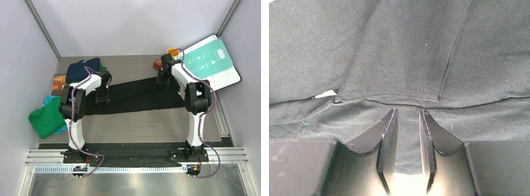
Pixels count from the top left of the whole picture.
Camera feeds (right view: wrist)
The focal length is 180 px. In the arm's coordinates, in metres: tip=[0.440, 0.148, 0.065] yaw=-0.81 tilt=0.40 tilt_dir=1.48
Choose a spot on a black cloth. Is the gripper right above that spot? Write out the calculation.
Black cloth: pixel (416, 39)
Spot straight below the gripper: (420, 85)
Offset right in the image ~ -0.005 m
Offset up in the image ~ 0.047 m
Image right, in the arm's axes = (cos(yaw), sin(yaw)) = (cos(-0.81), sin(-0.81)) = (0.689, -0.724)
Image up, in the arm's axes = (-sin(yaw), cos(yaw)) = (0.724, 0.689)
Move = offset right * image right + offset up * image up = -0.005 * (0.689, -0.724) + 0.047 * (0.724, 0.689) = (0.031, 0.036) m
Goal = tip + move = (0.440, 0.148) + (0.031, 0.036) = (0.471, 0.184) m
Length of the move = sqrt(0.031**2 + 0.036**2) = 0.048 m
Lined up (within 0.02 m)? 0.048 >= 0.02, so no
